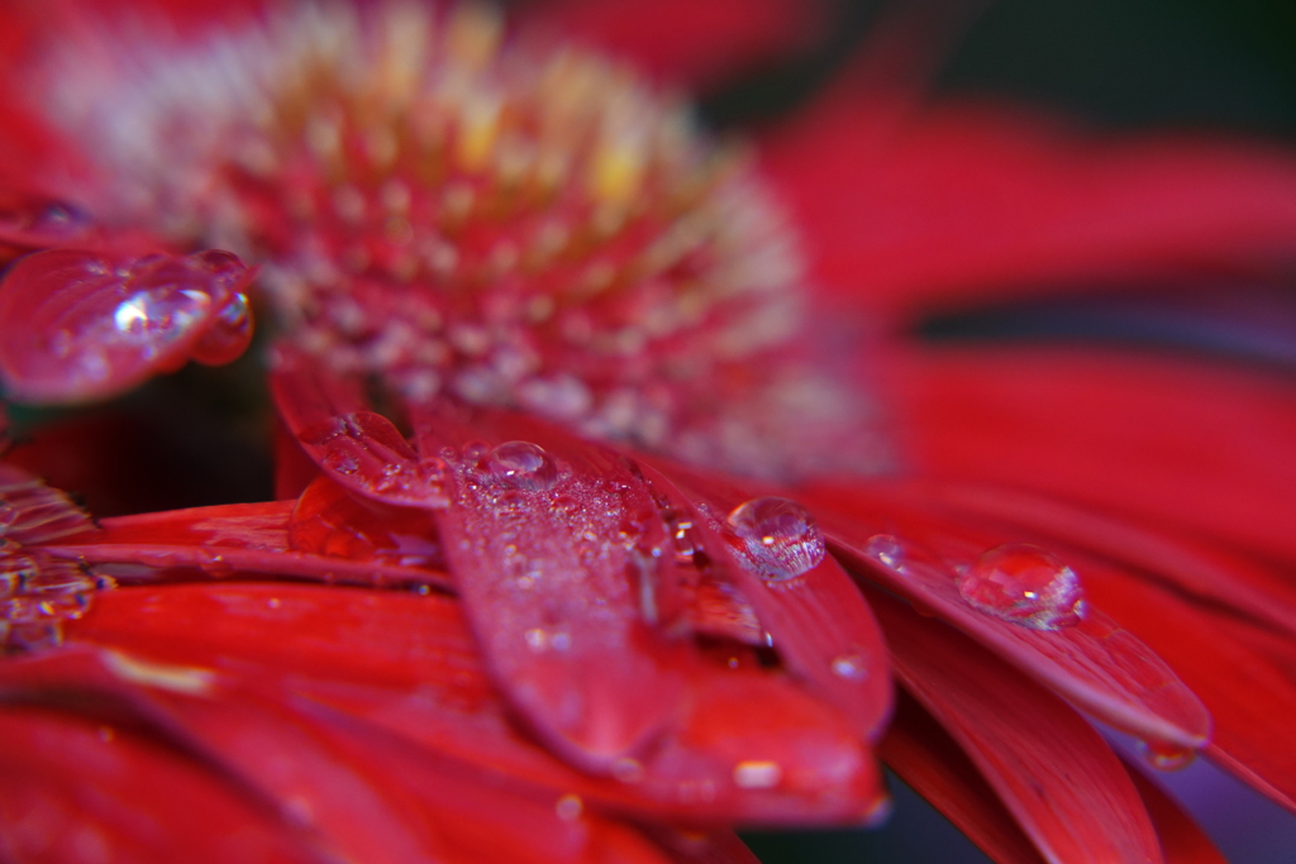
Q: what's the real distance the red petal at (467,712) to the reflective water bead at (1024,587)
A: Just about 2.2 centimeters.
Q: If I'm looking through this camera, how far away is the red petal at (467,712)?
A: Close to 4.5 centimeters.
Q: the depth at the spot at (85,724)?
A: It's 4.3 centimeters away.
Q: Could you estimate how far the spot at (867,705) is from the camera?
A: That's 4.5 centimeters.
Q: Guess how far the reflective water bead at (1024,587) is from the lens.
A: I'd estimate 5.5 centimeters.
Q: From where this photo was taken, how far away is the spot at (348,730)?
A: The camera is 4.4 centimeters from the spot at (348,730).
